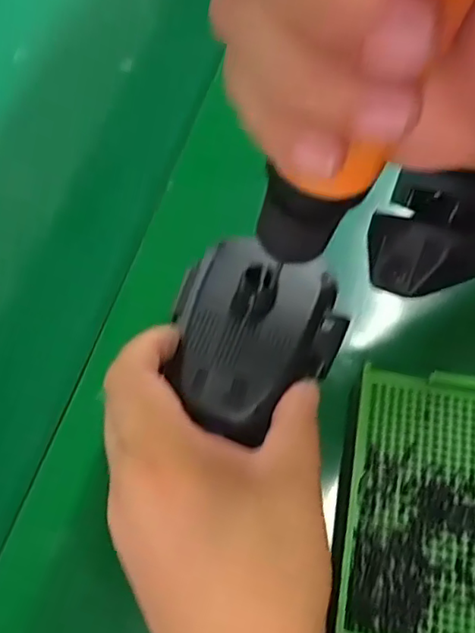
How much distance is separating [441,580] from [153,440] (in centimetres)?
15.9

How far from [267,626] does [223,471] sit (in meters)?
0.055

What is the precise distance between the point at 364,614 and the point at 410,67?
0.228 meters

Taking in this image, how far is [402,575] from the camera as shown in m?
0.267

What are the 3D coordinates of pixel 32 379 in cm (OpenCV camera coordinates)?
(-14.8, 4.8, 39.9)

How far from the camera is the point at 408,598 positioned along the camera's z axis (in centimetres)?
26.2

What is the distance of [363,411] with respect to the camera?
308 millimetres

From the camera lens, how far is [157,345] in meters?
0.249

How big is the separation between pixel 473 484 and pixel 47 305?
295 mm

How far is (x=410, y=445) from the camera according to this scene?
299 mm

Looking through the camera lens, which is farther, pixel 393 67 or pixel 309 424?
pixel 309 424

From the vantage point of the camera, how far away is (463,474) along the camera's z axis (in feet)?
0.960

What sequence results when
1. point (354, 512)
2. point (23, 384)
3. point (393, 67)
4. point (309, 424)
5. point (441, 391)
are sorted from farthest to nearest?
point (23, 384) → point (441, 391) → point (354, 512) → point (309, 424) → point (393, 67)

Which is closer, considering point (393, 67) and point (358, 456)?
point (393, 67)

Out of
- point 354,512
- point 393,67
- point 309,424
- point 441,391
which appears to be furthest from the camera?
point 441,391

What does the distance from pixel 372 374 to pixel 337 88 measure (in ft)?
0.668

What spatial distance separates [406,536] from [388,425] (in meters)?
0.056

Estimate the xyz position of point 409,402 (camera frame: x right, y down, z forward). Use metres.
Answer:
(0.089, 0.048, 0.311)

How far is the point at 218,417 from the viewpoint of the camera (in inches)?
10.13

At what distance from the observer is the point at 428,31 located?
4.96 inches

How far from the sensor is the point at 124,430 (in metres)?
0.219

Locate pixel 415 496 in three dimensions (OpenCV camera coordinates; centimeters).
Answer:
(8.7, 9.2, 28.6)

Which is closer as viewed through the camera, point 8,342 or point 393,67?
point 393,67
